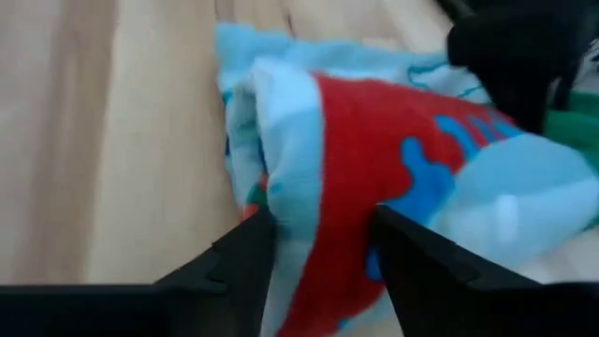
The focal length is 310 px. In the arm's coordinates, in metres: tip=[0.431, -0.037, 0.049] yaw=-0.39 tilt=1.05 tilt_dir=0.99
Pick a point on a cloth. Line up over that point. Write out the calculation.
Cloth: at (348, 143)
Where the gripper would land: (331, 221)
Gap right in the picture ≈ -0.001 m
Gap up in the picture ≈ 0.019 m
Picture right, in the arm's axes = (cos(yaw), sin(yaw)) = (cos(-0.39), sin(-0.39)) = (0.925, -0.380)
Picture up, in the arm's axes = (-sin(yaw), cos(yaw)) = (0.380, 0.925)
Move = gap right * picture right + gap up * picture up = -0.001 * (0.925, -0.380) + 0.019 * (0.380, 0.925) = (0.006, 0.018) m
Target = tip + move = (0.431, -0.037) + (0.006, 0.018) = (0.437, -0.019) m
Length of the move = sqrt(0.006^2 + 0.018^2) = 0.019 m
Lined up before the move (within 0.02 m)? 0.019 < 0.02, so yes
